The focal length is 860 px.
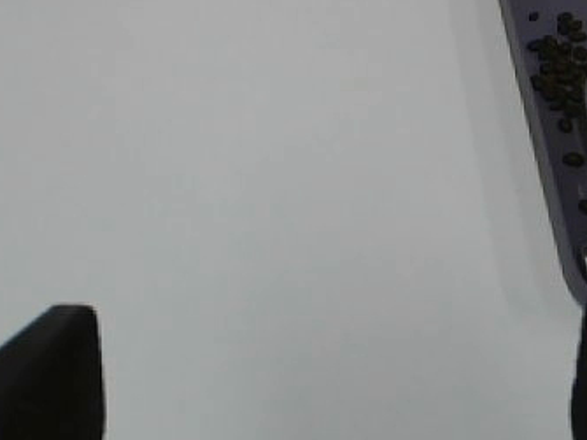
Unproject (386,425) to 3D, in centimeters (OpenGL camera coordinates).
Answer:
(4.0, -8.8, -38.4)

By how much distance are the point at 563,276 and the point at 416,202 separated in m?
0.083

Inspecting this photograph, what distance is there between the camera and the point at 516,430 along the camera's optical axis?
0.377m

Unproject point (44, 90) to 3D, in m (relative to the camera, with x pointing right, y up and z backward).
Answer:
(-0.150, 0.079, -0.526)

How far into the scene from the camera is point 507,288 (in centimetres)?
41.7

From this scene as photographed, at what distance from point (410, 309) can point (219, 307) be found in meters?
0.092

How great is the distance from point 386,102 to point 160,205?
0.464 ft

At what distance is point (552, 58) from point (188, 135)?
0.218 metres

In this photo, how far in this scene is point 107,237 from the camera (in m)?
0.457

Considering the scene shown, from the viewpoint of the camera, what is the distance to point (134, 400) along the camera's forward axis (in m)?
0.403

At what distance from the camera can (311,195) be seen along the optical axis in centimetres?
46.1

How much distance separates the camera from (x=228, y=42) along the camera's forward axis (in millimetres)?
537

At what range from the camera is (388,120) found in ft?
1.600

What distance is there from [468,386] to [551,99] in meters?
0.180

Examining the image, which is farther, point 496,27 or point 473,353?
point 496,27

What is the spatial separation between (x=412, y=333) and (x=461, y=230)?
0.064 meters

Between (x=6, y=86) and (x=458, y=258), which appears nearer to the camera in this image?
(x=458, y=258)

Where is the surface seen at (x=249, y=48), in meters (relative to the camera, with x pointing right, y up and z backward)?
(-0.027, 0.107, -0.532)

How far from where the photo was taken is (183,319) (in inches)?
16.72

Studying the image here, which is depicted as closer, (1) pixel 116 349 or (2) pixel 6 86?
(1) pixel 116 349

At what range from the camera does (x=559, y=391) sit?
38.5cm
